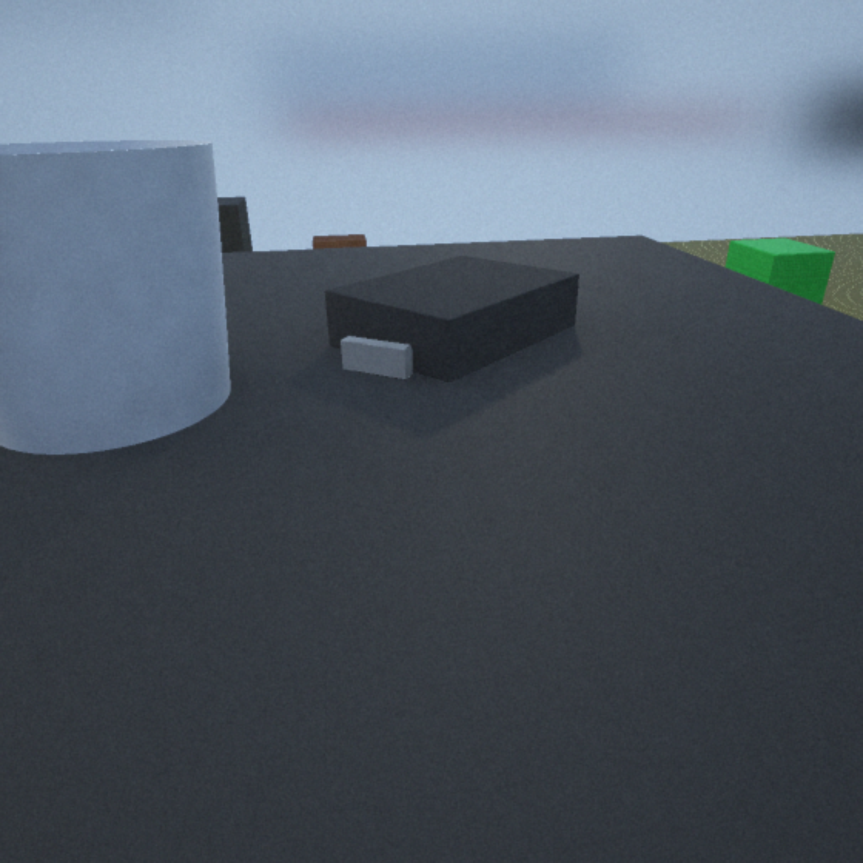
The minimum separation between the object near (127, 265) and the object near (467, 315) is 102 mm.
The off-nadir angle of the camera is 63 degrees.
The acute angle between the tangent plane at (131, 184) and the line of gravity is 4 degrees.
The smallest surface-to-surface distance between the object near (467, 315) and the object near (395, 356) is 6 mm.
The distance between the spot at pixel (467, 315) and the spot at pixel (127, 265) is 245 mm.
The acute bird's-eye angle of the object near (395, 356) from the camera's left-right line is 26 degrees.
